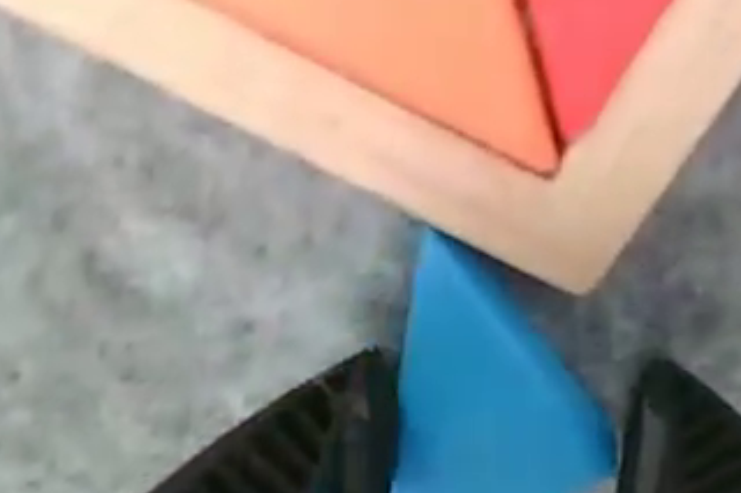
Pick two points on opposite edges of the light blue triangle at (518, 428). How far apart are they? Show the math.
Actual size ≈ 2.2 cm
Endpoints: (401, 410), (613, 444)
Size in the image = √((613 − 401)² + (444 − 410)²) = 215 px
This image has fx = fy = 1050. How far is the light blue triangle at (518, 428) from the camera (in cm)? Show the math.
Distance from the camera = focal length × actual size ÷ size in the image = 1050 × 2.2 ÷ 215 = 10.7 cm
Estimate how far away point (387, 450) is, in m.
0.11
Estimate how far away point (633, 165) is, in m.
0.10
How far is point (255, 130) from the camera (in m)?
0.10
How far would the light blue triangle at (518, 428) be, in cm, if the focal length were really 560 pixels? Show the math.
Distance from the camera = focal length × actual size ÷ size in the image = 560 × 2.2 ÷ 215 = 5.7 cm
